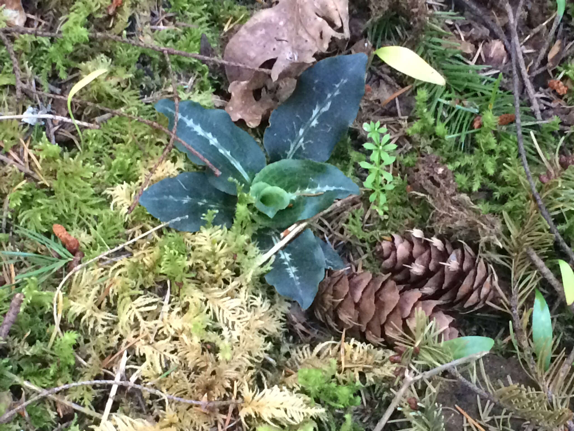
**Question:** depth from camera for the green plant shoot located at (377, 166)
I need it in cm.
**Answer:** approx. 27.8 cm

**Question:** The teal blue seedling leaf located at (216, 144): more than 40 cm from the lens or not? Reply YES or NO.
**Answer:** NO

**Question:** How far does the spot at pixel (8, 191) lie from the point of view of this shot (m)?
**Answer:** approx. 0.259 m

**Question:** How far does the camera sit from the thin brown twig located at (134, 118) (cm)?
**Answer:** approx. 26.0 cm

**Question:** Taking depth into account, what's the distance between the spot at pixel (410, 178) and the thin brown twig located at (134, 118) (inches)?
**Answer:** approx. 5.2 in

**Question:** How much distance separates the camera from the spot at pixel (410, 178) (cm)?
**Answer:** approx. 28.6 cm

